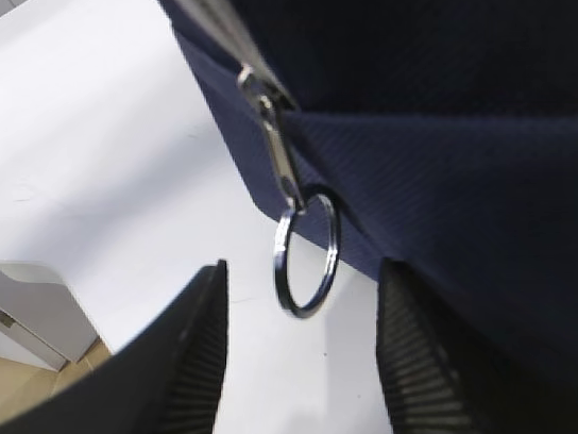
**Question:** What's the z-distance of point 395,2 from the camera? Use cm. Answer in a sentence.
**Answer:** The camera sees point 395,2 at a depth of 7 cm.

**Question:** What's the z-distance of point 368,162 from the camera? Use cm. Answer in a sentence.
**Answer:** The camera sees point 368,162 at a depth of 9 cm.

**Question:** What's the z-distance of point 135,39 from the camera? Use cm. Answer in a sentence.
**Answer:** The camera sees point 135,39 at a depth of 40 cm.

**Question:** What's the z-distance of point 463,270 from the camera? Use cm. Answer in a sentence.
**Answer:** The camera sees point 463,270 at a depth of 10 cm.

**Question:** What's the z-distance of point 468,13 from the camera? Use cm. Answer in a sentence.
**Answer:** The camera sees point 468,13 at a depth of 6 cm.

